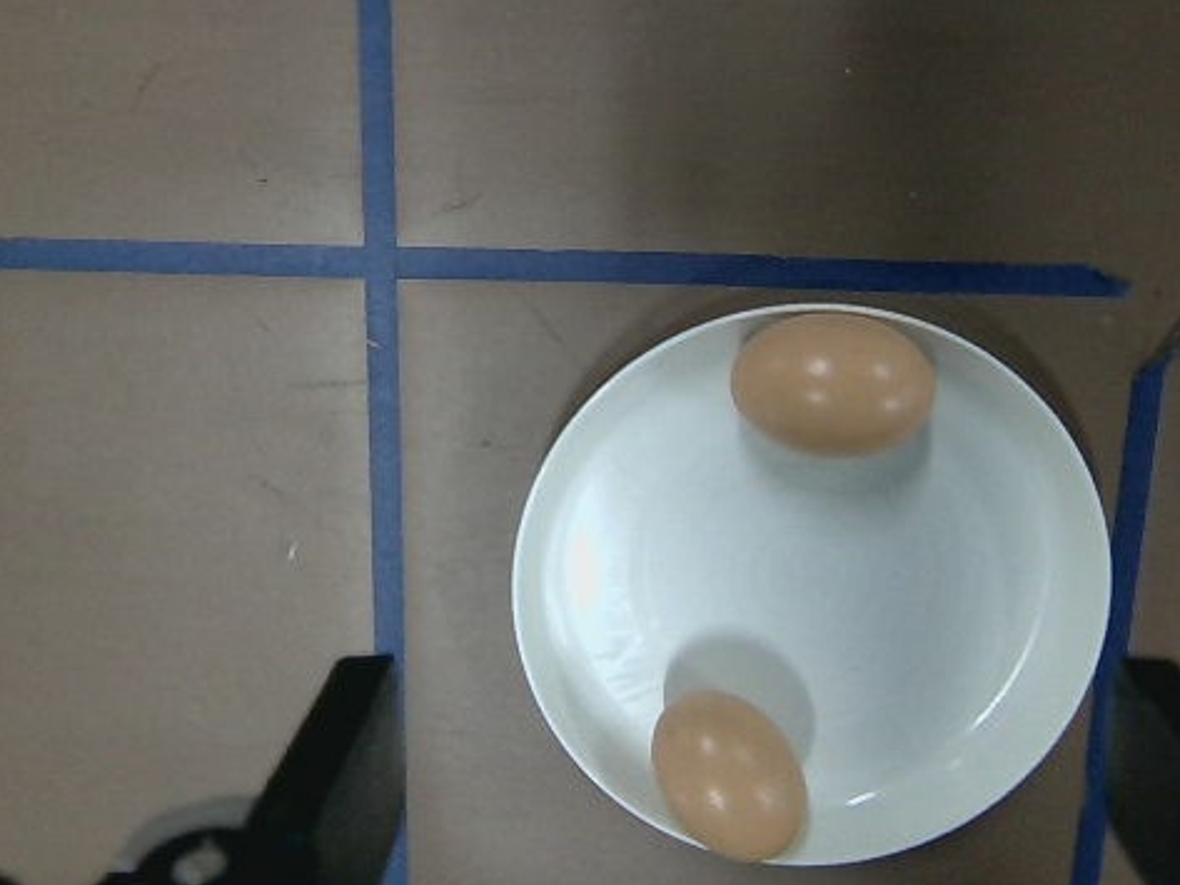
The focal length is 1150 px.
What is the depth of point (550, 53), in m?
0.34
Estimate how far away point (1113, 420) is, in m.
0.36
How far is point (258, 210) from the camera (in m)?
0.35
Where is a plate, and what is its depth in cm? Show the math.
Pixel: (906, 599)
Endpoints: (525, 515), (1098, 650)
Apparent size = √((1098 − 525)² + (650 − 515)²) = 589 px
True size ≈ 18.3 cm
Depth = focal length × true size / apparent size = 1150 × 18.3 / 589 = 35.7 cm
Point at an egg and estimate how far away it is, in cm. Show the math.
Pixel: (729, 774)
Endpoints: (671, 808), (787, 744)
Apparent size = √((787 − 671)² + (808 − 744)²) = 132 px
True size ≈ 4.1 cm
Depth = focal length × true size / apparent size = 1150 × 4.1 / 132 = 35.7 cm
